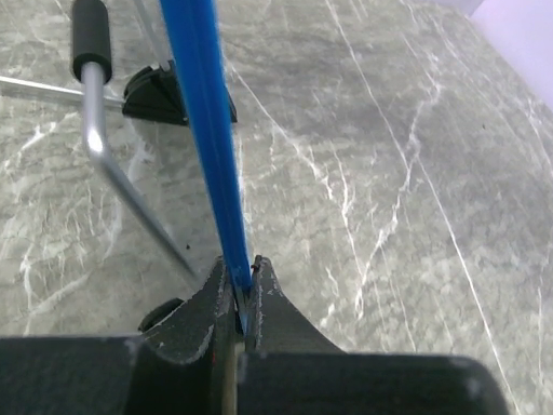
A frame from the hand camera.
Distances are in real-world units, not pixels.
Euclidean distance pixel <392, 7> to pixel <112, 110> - 472 millimeters.
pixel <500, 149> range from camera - 484 millimeters.
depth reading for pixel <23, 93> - 243 millimeters.
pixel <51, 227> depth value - 205 millimeters.
